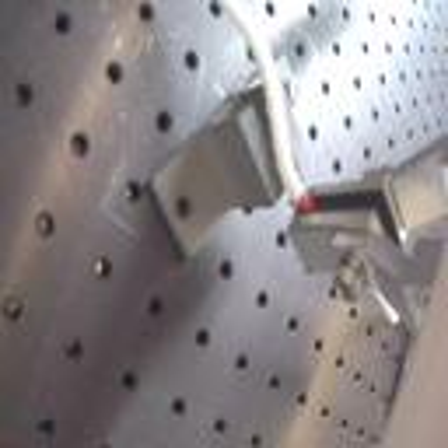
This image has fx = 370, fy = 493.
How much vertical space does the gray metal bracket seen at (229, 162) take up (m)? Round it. roughly 0.03 m
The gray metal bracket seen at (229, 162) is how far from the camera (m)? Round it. roughly 0.14 m
